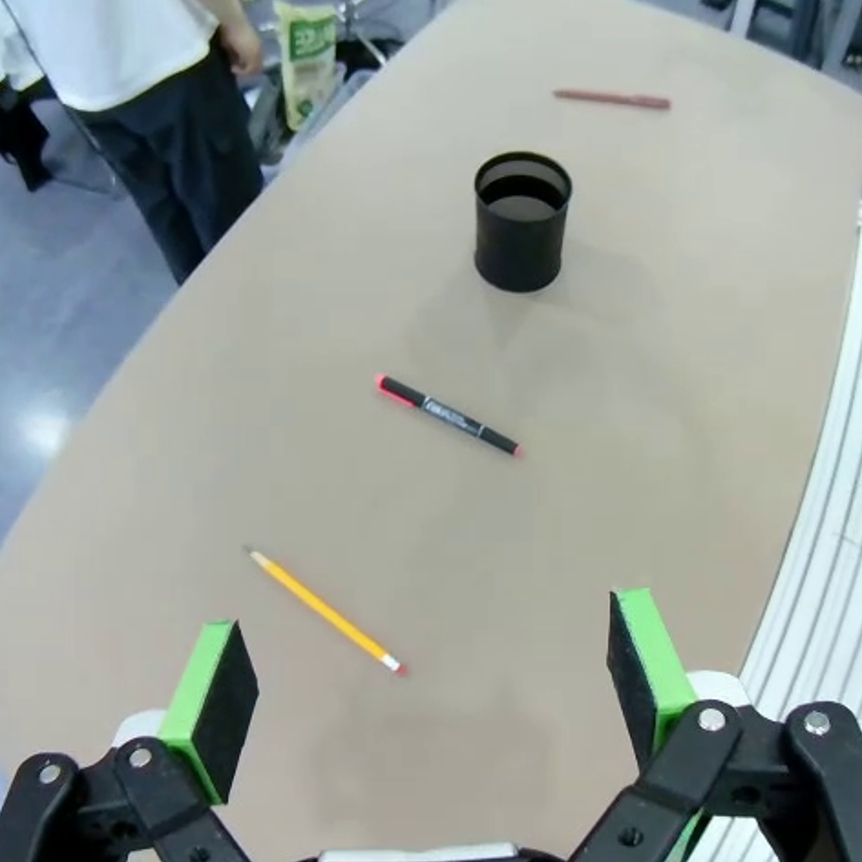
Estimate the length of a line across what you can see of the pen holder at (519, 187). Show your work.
Physical size ≈ 7.4 cm
Edge pixels: (477, 221), (565, 221)
Size in the image = 565 - 477 = 88 px
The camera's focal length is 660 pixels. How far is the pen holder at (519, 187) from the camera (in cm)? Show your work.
Depth = focal length * physical size / size in the image = 660 * 7.4 / 88 = 55.5 cm
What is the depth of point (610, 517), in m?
0.506
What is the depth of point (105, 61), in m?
0.853
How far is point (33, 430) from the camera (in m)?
1.693
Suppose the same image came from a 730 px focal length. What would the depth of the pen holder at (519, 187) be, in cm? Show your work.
Depth = focal length * physical size / size in the image = 730 * 7.4 / 88 = 61.4 cm
